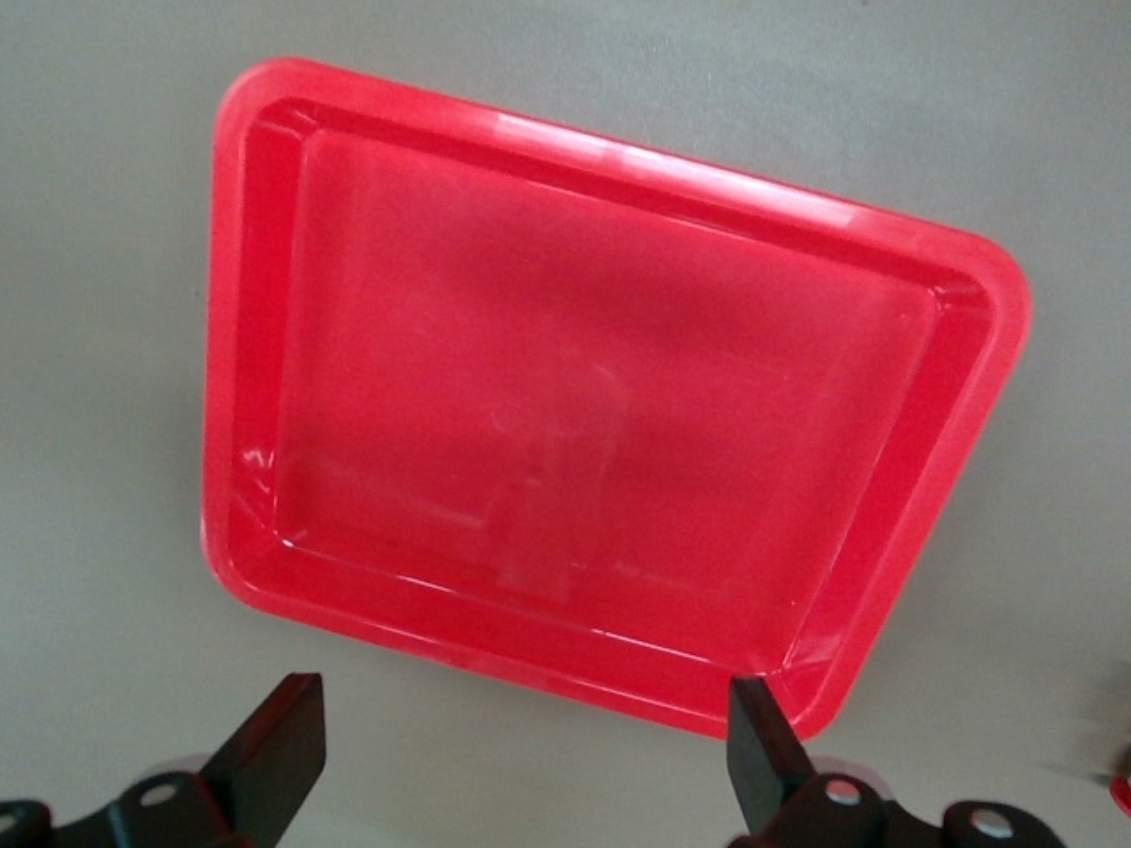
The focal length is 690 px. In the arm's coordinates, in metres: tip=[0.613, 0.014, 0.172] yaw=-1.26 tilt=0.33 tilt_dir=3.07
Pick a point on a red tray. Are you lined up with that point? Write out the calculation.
Red tray: pixel (584, 416)
Where the gripper would land: (595, 418)
Offset right in the image ≈ -0.005 m
Offset up in the image ≈ 0.001 m
Image right, in the arm's axes = (cos(yaw), sin(yaw)) = (cos(-1.26), sin(-1.26)) = (0.306, -0.952)
Image up, in the arm's axes = (-sin(yaw), cos(yaw)) = (0.952, 0.306)
Move = offset right × image right + offset up × image up = -0.005 × (0.306, -0.952) + 0.001 × (0.952, 0.306) = (-0.001, 0.005) m
Goal = tip + move = (0.613, 0.014) + (-0.001, 0.005) = (0.612, 0.019) m
Length of the move = √((-0.001)² + 0.005²) = 0.005 m
Lined up (within 0.02 m)? 0.005 < 0.02, so yes
